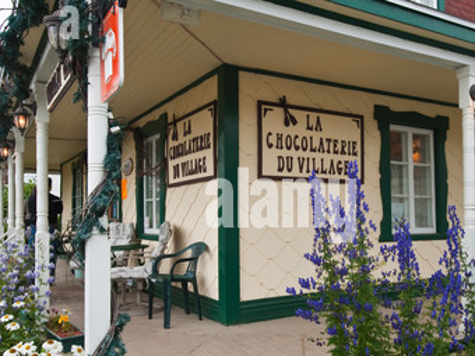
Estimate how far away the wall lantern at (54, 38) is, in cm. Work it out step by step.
Opposite edges: (57, 10), (62, 60)
Physical span ≈ 30.4 cm
Span in pixels = sqrt((62 - 57)^2 + (60 - 10)^2) = 50 px
Focal length ≈ 430 px
Depth = focal length * physical span / span in pixels = 430 * 30.4 / 50 = 261.4 cm
